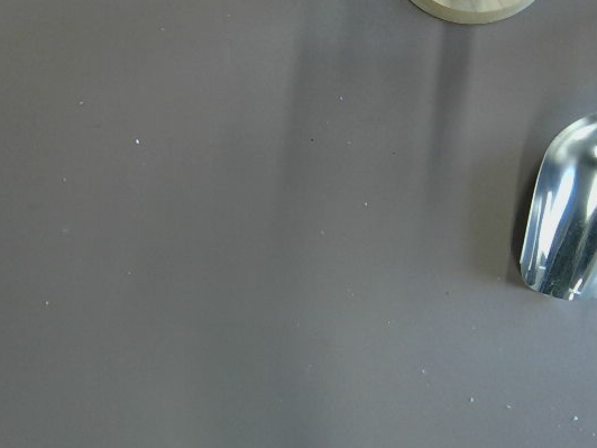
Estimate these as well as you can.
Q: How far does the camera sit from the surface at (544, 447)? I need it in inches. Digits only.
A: 15.8
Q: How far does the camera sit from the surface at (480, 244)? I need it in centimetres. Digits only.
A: 41.8
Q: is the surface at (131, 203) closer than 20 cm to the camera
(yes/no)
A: no
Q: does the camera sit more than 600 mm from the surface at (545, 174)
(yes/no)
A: no
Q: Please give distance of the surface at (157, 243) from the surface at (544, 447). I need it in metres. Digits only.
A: 0.344
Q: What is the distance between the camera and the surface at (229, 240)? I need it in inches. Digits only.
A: 16.8
